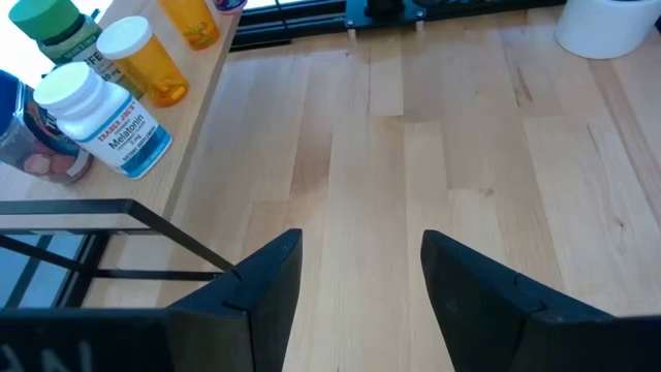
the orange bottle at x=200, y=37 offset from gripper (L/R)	Left: 14.5 cm
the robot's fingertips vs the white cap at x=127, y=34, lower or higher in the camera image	Lower
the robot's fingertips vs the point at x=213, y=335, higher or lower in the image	Higher
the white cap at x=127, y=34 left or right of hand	Left
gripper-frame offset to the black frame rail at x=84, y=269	Left: 30.6 cm, down: 16.8 cm and forward: 23.8 cm
